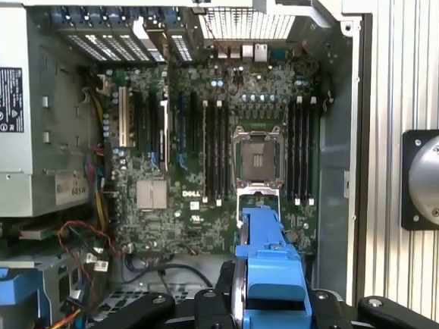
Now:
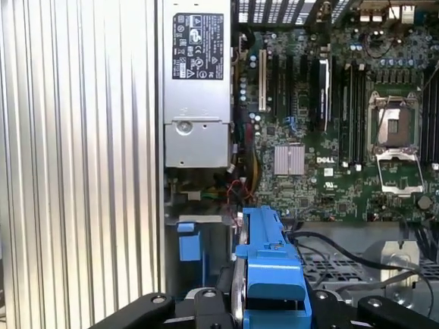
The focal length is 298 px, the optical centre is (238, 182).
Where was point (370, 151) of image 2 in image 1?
[234, 185]
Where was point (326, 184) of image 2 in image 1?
[192, 217]
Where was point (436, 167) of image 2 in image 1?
[297, 203]
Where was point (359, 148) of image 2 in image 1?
[224, 182]
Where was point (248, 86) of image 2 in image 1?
[113, 121]
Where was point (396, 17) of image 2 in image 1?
[250, 55]
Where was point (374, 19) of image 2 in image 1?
[231, 56]
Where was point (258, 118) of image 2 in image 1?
[122, 153]
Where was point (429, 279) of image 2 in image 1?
hidden
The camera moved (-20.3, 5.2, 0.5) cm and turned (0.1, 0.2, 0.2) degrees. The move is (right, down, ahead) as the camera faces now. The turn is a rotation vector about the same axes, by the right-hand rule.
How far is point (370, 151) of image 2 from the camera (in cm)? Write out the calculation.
Same point in image 1: (234, 185)
Lens distortion: small
Corrected for the turn = (234, 185) rotated by (-0.1, -0.2, -0.2) degrees = (233, 186)
Parallax in x = 233 − 370 = -137 px
Pixels from centre = 233 − 238 = -5 px
Depth = (focal length × move right − pixels from centre × move ahead) ÷ parallax = (298 × (-20.3) − (-5) × 0.5) ÷ (-137) = (-6049.4 − (-2.5)) ÷ (-137) = -6046.9 ÷ (-137) = 44.1 cm
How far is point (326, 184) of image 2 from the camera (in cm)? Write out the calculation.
Same point in image 1: (192, 217)
Lens distortion: small
Corrected for the turn = (192, 217) rotated by (-0.1, -0.2, -0.2) degrees = (191, 218)
Parallax in x = 191 − 326 = -135 px
Pixels from centre = 191 − 238 = -47 px
Depth = (focal length × move right − pixels from centre × move ahead) ÷ parallax = (298 × (-20.3) − (-47) × 0.5) ÷ (-135) = (-6049.4 − (-23.5)) ÷ (-135) = -6025.9 ÷ (-135) = 44.6 cm
